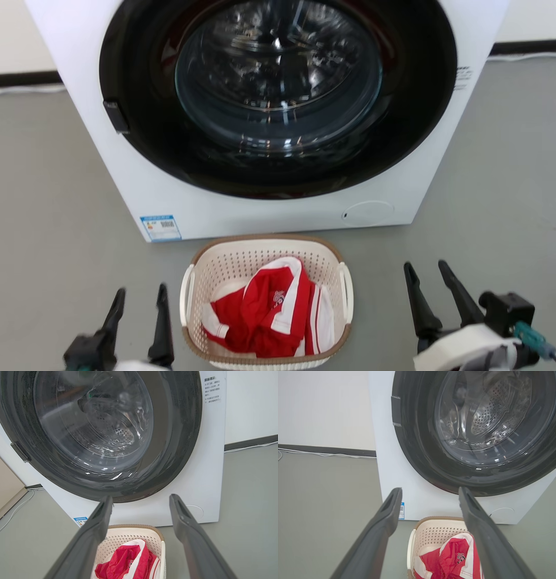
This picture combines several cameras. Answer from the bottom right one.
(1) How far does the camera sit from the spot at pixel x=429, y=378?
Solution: 28.4 cm
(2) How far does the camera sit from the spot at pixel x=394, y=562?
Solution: 49.6 cm
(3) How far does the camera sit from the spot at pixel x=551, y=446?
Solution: 32.8 cm
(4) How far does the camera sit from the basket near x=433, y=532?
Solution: 49.1 cm
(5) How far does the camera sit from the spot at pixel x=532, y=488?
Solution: 46.7 cm
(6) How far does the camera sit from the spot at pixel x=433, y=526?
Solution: 48.2 cm
